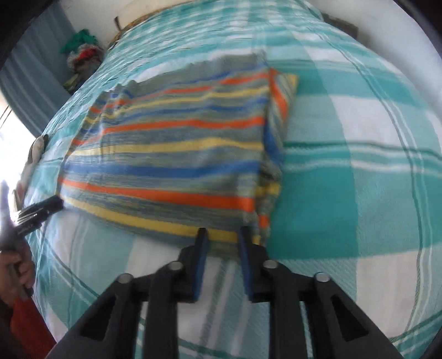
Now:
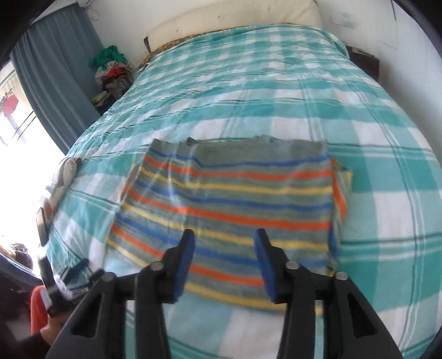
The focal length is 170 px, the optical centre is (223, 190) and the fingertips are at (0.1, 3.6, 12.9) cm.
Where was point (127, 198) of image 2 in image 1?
[71, 146]
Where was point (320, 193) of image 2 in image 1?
[251, 93]
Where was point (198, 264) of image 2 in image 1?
[106, 183]
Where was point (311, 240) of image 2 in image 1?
[235, 138]
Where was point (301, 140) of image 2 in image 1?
[232, 55]
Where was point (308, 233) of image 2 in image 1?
[231, 130]
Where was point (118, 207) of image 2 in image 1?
[64, 158]
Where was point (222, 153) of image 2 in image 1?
[154, 83]
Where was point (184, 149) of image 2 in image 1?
[120, 88]
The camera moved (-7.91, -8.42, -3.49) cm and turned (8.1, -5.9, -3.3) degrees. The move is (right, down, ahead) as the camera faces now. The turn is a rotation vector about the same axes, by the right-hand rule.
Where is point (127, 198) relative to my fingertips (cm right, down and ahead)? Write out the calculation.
Same point in image 1: (71, 146)
Lens distortion: too large to triangulate
Estimated depth: about 30.4 cm
Right of the camera: about -19.2 cm
Down from the camera: about 1.7 cm
Offset = (right, down, depth) - fingertips = (-19.2, 1.7, 30.4) - (0.1, 3.6, 12.9) = (-19.3, -1.9, 17.5) cm
Between the fingers? no
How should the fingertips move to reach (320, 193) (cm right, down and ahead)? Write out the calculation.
Same point in image 1: (251, 93)
Lens distortion: too large to triangulate
Estimated depth: about 20.6 cm
Right of the camera: about 13.3 cm
Down from the camera: about 0.5 cm
Offset = (right, down, depth) - fingertips = (13.3, 0.5, 20.6) - (0.1, 3.6, 12.9) = (13.2, -3.1, 7.7) cm
Between the fingers? no
